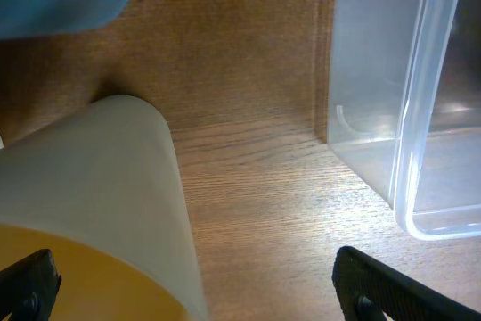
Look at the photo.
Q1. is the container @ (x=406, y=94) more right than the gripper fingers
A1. yes

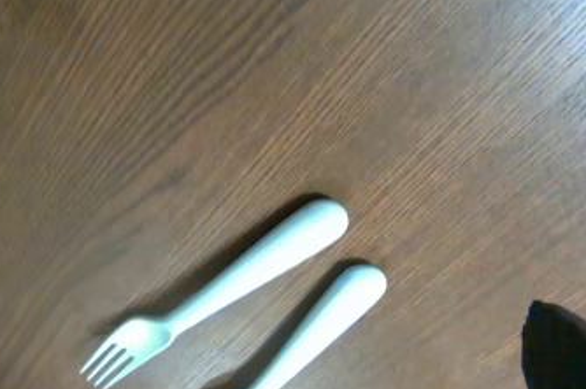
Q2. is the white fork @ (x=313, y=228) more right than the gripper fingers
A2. yes

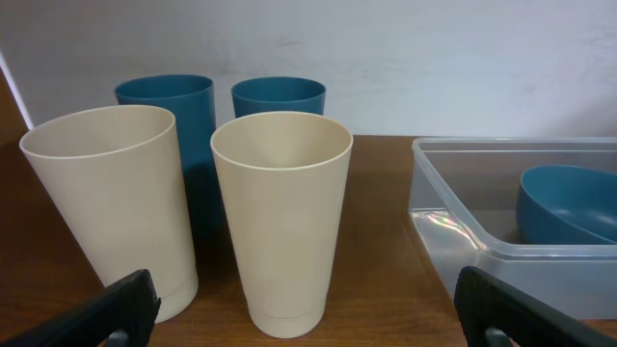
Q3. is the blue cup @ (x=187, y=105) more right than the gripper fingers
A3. no

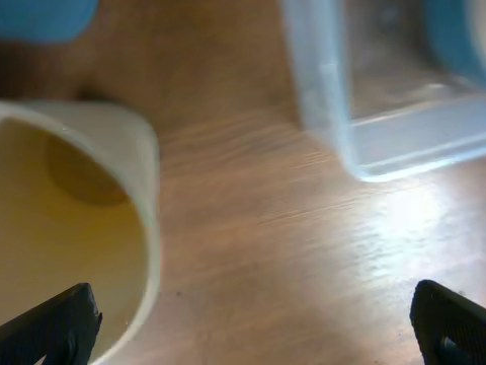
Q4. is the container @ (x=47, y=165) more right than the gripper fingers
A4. no

